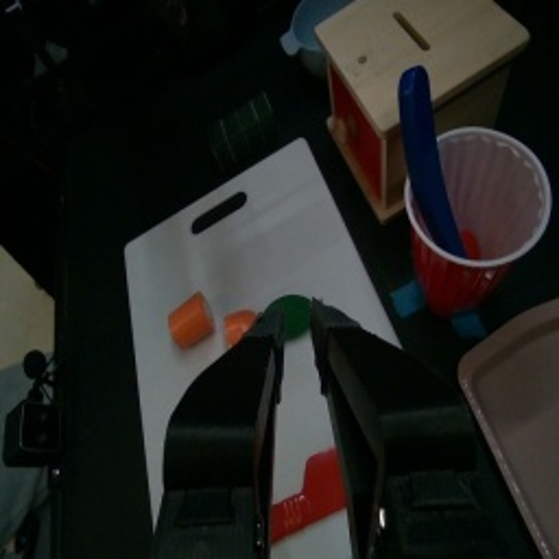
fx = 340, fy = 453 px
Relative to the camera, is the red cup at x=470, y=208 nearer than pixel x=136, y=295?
yes
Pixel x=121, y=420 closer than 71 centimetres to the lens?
yes
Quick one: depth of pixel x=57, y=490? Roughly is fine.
It's about 35 centimetres away.
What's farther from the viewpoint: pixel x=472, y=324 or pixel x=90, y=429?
Pixel x=90, y=429 sits farther back.
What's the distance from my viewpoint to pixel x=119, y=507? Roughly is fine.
Pixel x=119, y=507 sits about 33 centimetres away.
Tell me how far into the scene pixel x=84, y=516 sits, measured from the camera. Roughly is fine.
About 33 centimetres from the camera.
